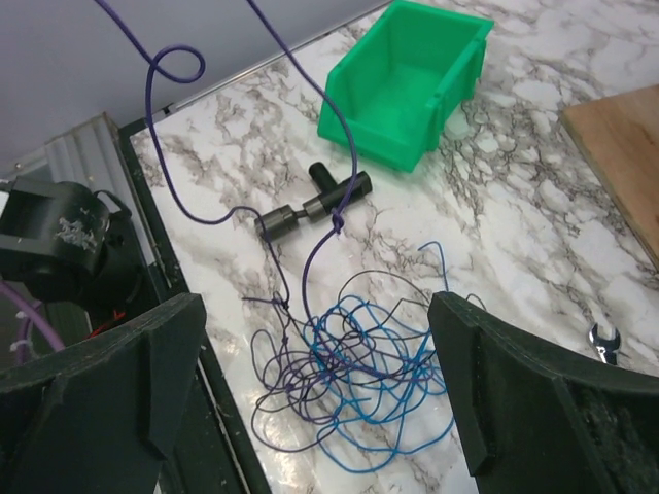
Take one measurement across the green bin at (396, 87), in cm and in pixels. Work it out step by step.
Actual size ≈ 12.7 cm
Opposite edges: (359, 42), (455, 107)
Size in pixels = sqrt((455 - 359)^2 + (107 - 42)^2) = 116 px
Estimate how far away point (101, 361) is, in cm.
8.4
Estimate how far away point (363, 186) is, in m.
0.42
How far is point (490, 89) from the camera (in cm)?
48.4
